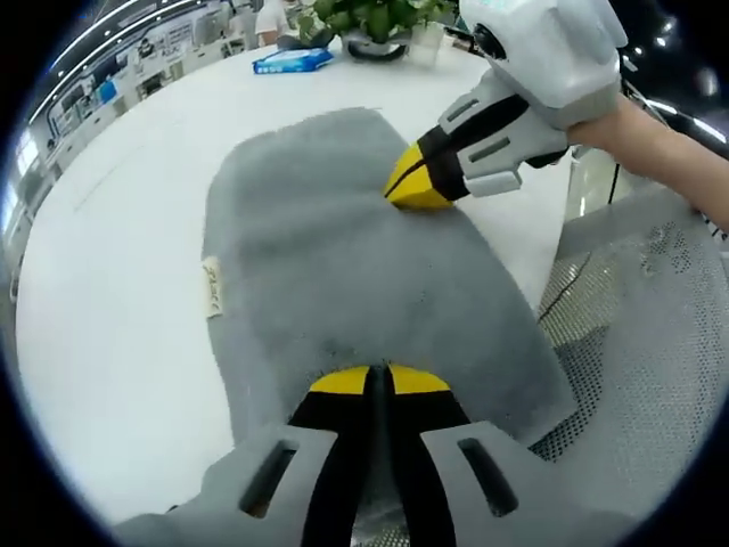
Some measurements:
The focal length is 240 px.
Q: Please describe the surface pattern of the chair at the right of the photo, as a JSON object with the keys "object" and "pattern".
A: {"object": "chair", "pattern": "perforated mesh"}
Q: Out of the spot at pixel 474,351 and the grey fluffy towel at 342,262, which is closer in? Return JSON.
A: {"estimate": "spot at pixel 474,351"}
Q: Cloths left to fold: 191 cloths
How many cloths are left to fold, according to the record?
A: 191 cloths
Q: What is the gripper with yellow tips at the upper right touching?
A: The grey cloth.
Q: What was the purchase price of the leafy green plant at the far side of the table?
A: The photo cannot show that.
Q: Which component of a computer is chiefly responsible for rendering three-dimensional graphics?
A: The graphics processing unit (GPU).
